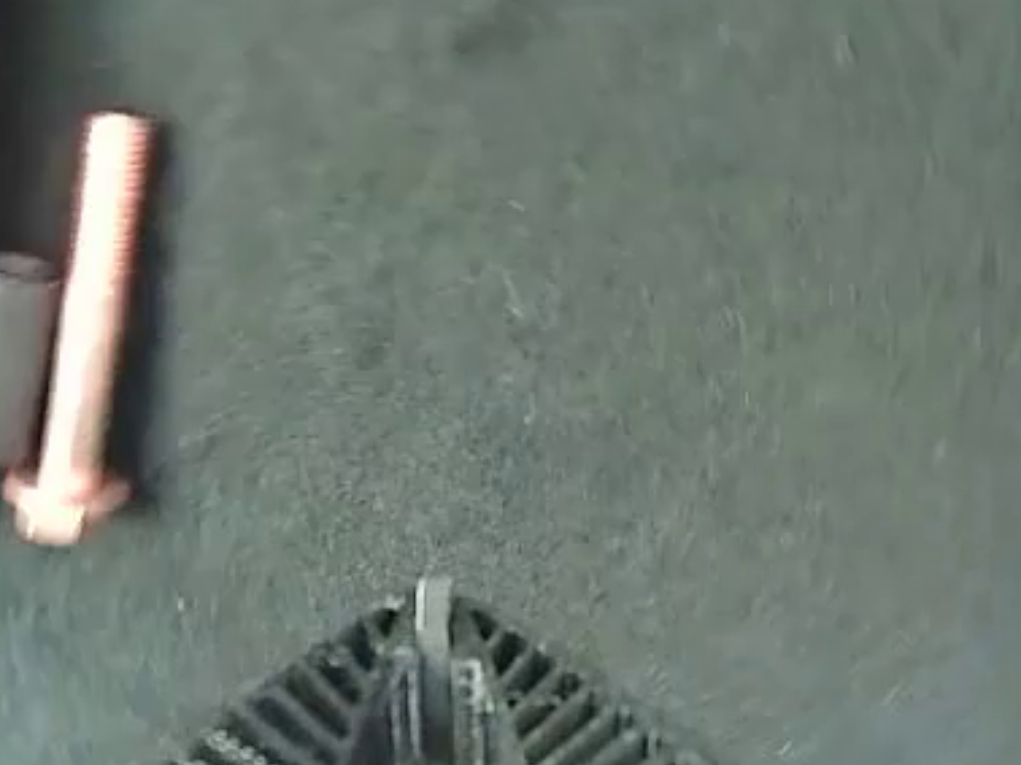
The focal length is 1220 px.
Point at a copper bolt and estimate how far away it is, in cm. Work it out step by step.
Position in the image: (66, 493)
Endpoints: (53, 545), (150, 121)
Span in the image = √((150 − 53)² + (545 − 121)²) = 435 px
Real span ≈ 8.0 cm
Depth = focal length × real span / span in the image = 1220 × 8.0 / 435 = 22.4 cm
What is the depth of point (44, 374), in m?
0.210
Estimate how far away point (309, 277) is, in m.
0.210
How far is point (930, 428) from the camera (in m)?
0.216
